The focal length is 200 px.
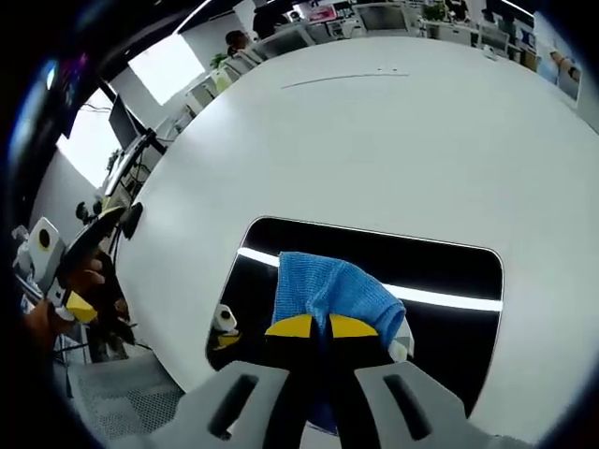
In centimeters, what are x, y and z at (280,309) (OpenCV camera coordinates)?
(-1.8, 5.1, 11.7)

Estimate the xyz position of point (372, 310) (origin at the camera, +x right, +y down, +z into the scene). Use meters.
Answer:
(0.038, 0.048, 0.106)

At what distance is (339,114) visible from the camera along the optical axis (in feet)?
0.808

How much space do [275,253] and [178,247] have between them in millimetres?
171

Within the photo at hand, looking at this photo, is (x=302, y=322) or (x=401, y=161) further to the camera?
(x=401, y=161)

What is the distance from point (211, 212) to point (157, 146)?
84.4cm

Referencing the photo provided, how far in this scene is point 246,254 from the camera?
182 mm

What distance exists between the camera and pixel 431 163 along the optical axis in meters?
0.161

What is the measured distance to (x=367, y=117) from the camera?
0.735 feet

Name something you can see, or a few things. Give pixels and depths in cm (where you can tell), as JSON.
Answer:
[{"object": "cloth", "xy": [331, 292], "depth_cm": 11.2}, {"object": "white table", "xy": [374, 140], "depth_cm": 19.9}, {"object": "mirror", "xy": [440, 271]}]

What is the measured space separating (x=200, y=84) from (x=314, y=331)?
528.0 centimetres

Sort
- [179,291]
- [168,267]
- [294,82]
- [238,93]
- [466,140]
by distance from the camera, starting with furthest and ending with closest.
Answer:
1. [238,93]
2. [294,82]
3. [168,267]
4. [179,291]
5. [466,140]

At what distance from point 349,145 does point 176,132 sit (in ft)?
16.586

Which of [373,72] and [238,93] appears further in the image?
[238,93]

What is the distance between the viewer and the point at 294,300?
0.117 meters

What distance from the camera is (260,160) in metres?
0.253

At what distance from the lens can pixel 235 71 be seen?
4.979ft

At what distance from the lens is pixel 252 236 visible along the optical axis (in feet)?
0.622
